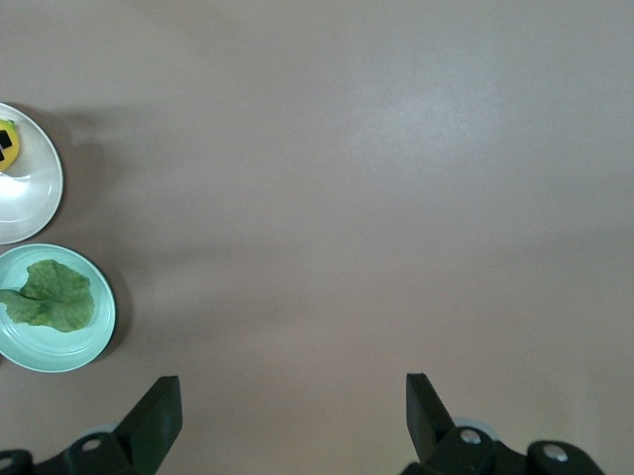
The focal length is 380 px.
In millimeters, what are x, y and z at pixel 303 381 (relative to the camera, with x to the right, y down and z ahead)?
(-25, 226, 605)

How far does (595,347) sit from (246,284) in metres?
0.561

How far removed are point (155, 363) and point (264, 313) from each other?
0.192m

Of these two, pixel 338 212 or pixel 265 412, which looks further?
pixel 265 412

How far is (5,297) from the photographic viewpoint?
1.802 feet

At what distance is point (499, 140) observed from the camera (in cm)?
55.5

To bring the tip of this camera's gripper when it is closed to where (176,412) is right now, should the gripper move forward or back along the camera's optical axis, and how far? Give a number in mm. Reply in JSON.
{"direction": "back", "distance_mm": 19}

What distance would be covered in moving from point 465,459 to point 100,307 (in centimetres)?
59.9

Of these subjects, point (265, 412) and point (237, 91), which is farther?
point (265, 412)

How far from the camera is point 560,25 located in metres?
0.533

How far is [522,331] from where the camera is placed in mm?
599

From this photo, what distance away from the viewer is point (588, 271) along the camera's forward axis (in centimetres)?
58.6

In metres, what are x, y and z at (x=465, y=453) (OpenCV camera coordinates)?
(0.037, 0.055, 0.096)

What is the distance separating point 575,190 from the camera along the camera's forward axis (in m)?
0.568

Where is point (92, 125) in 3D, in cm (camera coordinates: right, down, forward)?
(-32.4, -16.3, 54.2)

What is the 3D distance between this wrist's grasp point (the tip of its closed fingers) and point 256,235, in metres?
0.420

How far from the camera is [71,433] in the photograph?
61.4cm

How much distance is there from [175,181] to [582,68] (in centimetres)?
60.7

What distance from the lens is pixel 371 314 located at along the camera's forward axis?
59.1 centimetres

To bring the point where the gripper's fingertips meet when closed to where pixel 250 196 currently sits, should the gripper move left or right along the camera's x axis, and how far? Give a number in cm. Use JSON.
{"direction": "left", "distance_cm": 9.1}

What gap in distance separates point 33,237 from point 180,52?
34.8 cm

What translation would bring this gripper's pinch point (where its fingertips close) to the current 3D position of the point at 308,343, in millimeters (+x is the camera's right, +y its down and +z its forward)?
(-6, 103, 433)

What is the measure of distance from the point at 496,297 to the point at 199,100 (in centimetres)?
53.1

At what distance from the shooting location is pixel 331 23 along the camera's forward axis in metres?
0.528

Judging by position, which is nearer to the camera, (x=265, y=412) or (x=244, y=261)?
(x=244, y=261)
